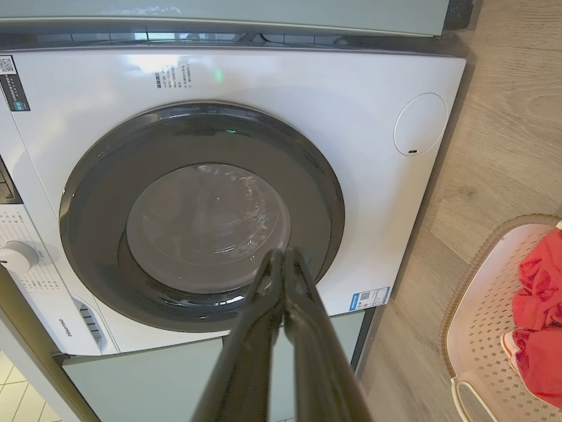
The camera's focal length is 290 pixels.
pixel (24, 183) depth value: 17.1 in
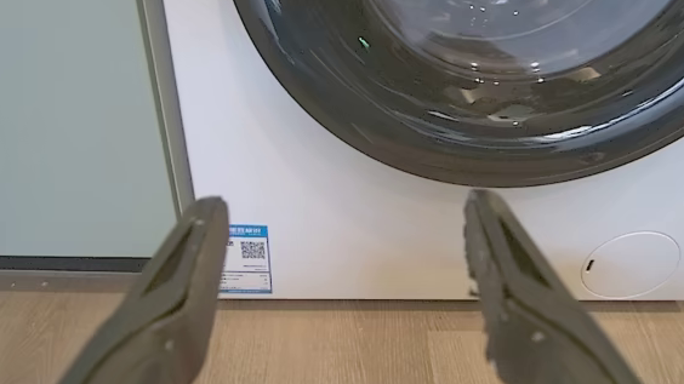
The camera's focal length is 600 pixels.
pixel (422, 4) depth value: 19.8 in
